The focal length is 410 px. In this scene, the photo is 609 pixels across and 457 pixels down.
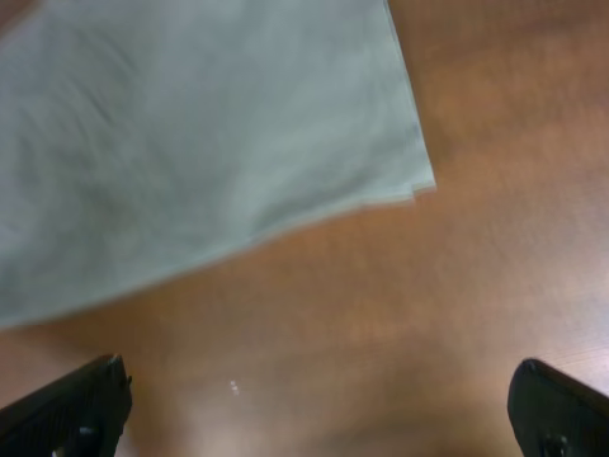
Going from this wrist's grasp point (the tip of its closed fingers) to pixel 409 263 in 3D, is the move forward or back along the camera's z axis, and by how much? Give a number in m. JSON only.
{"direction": "forward", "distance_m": 0.225}

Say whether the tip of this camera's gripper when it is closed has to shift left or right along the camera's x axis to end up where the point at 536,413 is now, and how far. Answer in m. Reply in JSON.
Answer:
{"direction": "right", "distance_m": 0.045}

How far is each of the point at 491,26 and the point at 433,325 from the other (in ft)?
0.758

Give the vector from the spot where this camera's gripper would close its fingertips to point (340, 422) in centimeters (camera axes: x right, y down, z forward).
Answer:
(2.7, 12.5, 24.3)

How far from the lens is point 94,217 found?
0.403 metres

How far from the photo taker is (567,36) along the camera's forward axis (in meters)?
0.287

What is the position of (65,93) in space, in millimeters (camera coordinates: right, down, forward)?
(-236, -134, 412)

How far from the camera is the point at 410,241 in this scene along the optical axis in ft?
1.049

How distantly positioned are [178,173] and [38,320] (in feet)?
0.710

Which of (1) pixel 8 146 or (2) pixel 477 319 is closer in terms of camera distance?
(2) pixel 477 319

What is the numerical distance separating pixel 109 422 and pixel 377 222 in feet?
0.859

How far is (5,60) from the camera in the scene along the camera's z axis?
0.433m

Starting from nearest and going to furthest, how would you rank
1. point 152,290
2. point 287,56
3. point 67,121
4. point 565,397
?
point 565,397 → point 287,56 → point 152,290 → point 67,121

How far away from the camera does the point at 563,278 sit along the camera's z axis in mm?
290

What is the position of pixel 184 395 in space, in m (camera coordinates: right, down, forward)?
(-0.109, 0.152, 0.378)

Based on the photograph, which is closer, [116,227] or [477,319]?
[477,319]

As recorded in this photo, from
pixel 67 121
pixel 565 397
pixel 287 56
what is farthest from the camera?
pixel 67 121

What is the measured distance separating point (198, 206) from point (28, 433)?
0.315m

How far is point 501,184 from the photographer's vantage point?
300mm

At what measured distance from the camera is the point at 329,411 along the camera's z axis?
0.340 meters

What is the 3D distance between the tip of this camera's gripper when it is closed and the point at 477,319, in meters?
0.250

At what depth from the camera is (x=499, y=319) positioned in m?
0.302

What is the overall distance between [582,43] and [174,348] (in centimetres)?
41.0

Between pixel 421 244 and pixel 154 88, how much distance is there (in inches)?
10.95

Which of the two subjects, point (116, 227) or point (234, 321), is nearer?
point (234, 321)

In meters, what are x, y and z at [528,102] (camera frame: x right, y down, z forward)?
(0.165, -0.093, 0.294)

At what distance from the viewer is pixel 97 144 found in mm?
402
